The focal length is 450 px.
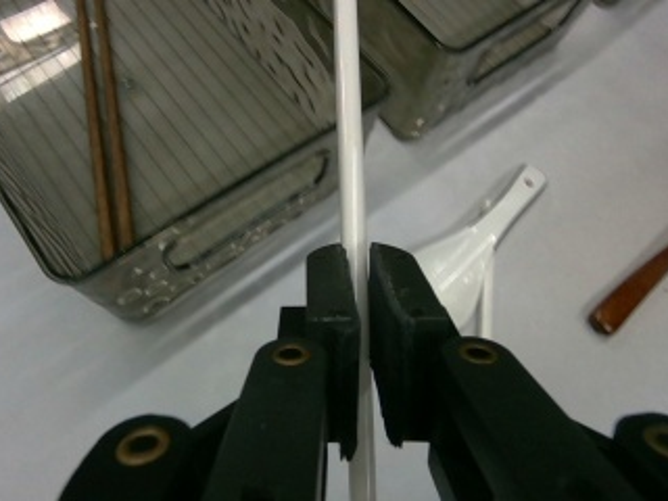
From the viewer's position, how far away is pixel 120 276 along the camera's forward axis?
0.166 metres

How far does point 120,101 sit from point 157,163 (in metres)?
0.049

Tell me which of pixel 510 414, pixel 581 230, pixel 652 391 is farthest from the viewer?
pixel 581 230

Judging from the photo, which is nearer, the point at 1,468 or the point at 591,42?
the point at 1,468

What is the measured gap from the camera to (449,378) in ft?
0.222

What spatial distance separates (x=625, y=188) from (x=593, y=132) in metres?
0.042

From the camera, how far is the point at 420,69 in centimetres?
22.4

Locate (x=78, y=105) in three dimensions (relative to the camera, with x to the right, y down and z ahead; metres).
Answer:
(-0.149, -0.084, 0.258)

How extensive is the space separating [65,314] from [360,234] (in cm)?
18.0

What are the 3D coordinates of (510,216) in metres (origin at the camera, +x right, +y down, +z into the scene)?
(0.102, -0.020, 0.264)

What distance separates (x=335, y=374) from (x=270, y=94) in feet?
0.764

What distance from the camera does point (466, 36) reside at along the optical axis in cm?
31.0

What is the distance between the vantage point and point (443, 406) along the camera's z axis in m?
0.073

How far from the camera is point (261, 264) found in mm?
239

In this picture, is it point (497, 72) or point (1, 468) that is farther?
point (497, 72)

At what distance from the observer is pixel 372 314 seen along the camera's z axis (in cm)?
9.5

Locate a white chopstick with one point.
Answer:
(351,165)

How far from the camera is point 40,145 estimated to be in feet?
0.807
